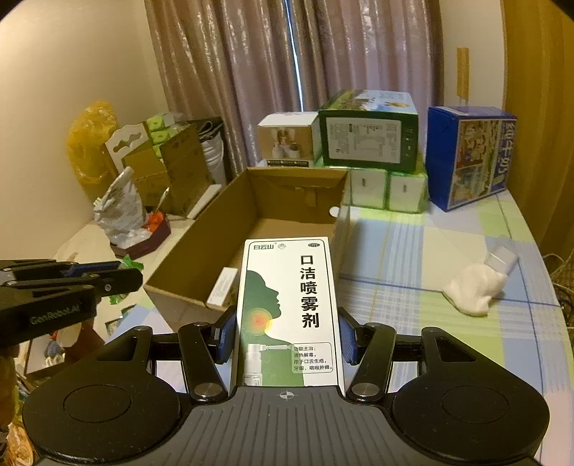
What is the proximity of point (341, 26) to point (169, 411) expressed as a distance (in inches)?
64.31

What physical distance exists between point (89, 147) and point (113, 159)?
0.183 metres

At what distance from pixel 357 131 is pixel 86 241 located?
1500 millimetres

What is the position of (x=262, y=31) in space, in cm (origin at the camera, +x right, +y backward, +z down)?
(-13.4, -117.8, -126.2)

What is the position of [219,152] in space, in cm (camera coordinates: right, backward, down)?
(-42.2, -160.5, -61.2)

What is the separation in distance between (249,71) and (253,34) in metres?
0.254

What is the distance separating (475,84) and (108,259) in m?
1.699

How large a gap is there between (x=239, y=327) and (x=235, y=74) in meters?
1.724

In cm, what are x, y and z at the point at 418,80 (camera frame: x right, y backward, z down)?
(72.7, -113.6, -92.3)

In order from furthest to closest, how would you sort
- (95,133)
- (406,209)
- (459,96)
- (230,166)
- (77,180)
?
(230,166)
(77,180)
(95,133)
(459,96)
(406,209)

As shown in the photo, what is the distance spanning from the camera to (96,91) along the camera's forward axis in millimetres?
1173

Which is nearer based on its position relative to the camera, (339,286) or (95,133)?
(339,286)

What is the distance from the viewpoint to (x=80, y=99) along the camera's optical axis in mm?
1089

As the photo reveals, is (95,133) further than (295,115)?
Yes

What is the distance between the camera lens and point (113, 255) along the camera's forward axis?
1088mm

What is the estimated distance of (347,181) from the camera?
450mm

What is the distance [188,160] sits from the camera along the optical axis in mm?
1323

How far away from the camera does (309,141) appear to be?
0.577 metres

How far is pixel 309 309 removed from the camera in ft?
0.425

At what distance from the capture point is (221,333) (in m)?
0.106

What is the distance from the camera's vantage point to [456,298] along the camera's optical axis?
358 mm

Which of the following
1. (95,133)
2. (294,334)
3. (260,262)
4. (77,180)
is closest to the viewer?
(294,334)

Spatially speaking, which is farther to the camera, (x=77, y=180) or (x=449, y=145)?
(x=77, y=180)
